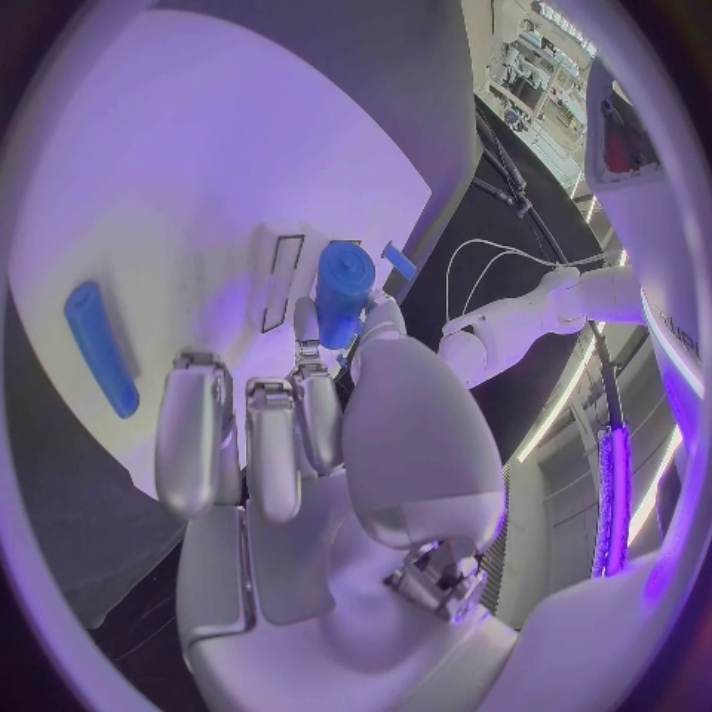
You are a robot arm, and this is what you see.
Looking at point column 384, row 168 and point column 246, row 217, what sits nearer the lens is point column 246, row 217.
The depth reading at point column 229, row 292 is 3.6 in.
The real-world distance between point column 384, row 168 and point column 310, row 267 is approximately 3.6 in.
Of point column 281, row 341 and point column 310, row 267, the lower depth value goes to point column 310, row 267.
